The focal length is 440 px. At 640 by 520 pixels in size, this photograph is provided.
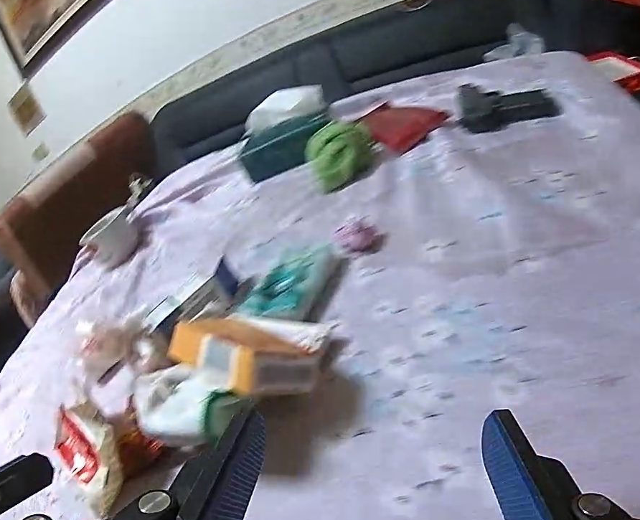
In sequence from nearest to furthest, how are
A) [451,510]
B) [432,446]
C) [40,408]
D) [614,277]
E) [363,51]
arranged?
[451,510] → [432,446] → [614,277] → [40,408] → [363,51]

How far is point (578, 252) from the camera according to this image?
0.252 meters

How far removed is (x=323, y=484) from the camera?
206 millimetres

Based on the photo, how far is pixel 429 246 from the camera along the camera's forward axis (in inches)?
12.99

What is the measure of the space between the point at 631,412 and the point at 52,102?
9.576 ft

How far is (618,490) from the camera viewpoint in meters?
0.132

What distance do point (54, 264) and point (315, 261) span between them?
5.430 ft

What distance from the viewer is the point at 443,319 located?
10.36 inches

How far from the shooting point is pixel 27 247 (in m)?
1.477

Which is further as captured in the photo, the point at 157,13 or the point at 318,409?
the point at 157,13

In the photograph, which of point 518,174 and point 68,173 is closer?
point 518,174

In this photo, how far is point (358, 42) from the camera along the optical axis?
4.824 ft

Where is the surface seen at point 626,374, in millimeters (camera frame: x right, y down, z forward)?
(148, 53, 171)

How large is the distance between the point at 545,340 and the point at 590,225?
0.110m

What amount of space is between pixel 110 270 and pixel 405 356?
539mm

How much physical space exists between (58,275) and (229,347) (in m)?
1.711

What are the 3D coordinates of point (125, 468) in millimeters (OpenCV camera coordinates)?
(-137, 137, 255)

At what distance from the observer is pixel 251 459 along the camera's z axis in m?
0.102

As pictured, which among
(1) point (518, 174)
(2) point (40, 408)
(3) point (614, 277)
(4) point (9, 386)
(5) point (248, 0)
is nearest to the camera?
(3) point (614, 277)

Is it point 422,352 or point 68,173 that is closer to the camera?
point 422,352

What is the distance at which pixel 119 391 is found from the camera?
358 millimetres

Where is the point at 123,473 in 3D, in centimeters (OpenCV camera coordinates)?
(-13.9, 14.1, 25.5)

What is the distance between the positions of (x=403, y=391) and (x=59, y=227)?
1.803 metres
